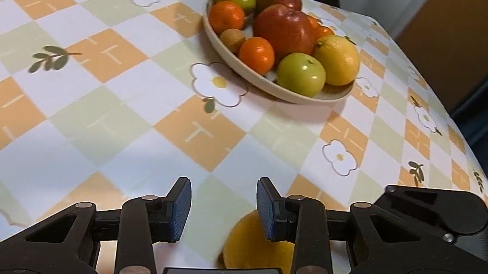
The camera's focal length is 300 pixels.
- the apple at (299, 74), width
- 0.048 metres
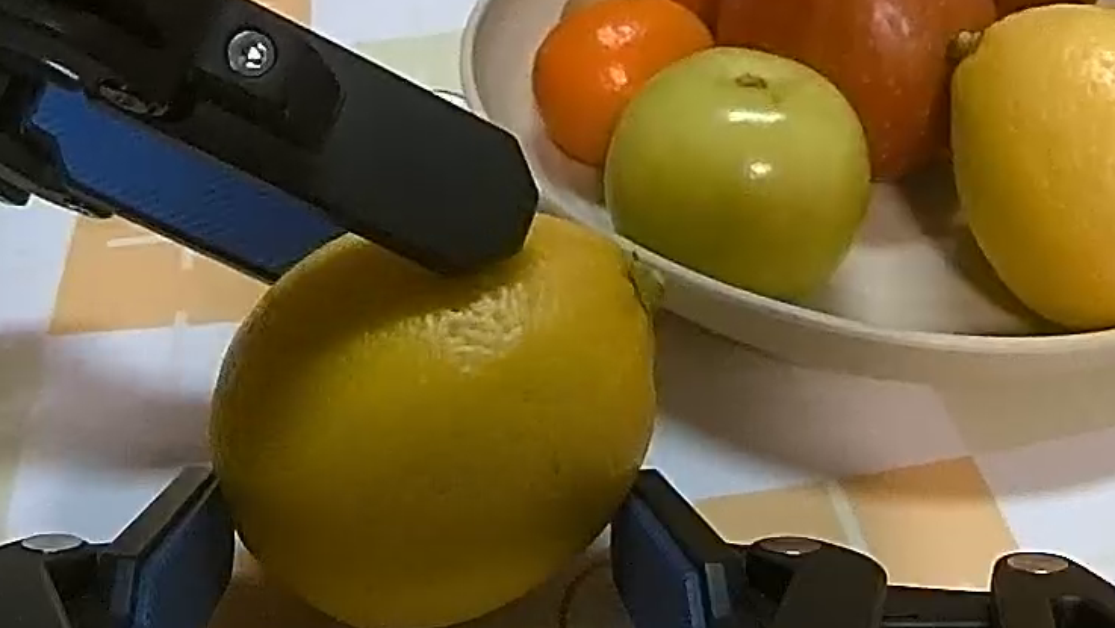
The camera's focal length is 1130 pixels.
- the lemon at (419, 442), width
- 0.051 metres
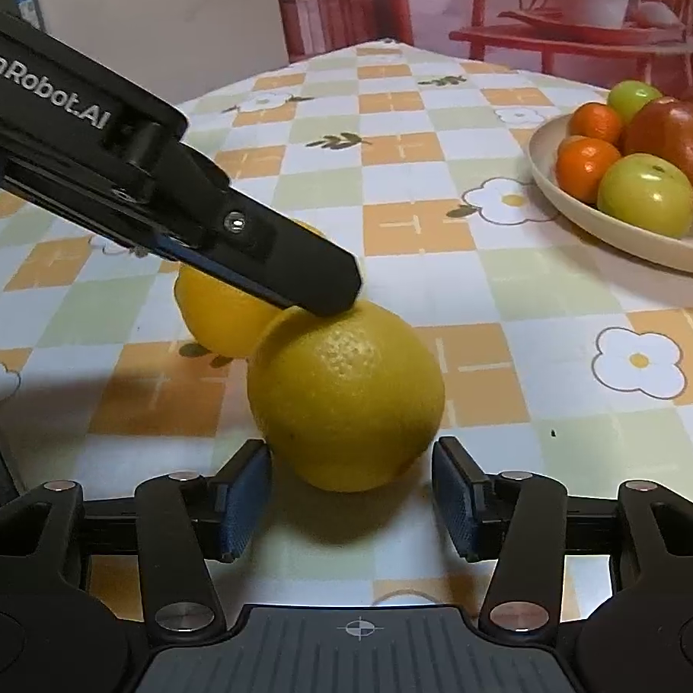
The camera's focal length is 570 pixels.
- the yellow fruit at (347, 394), width
- 0.048 metres
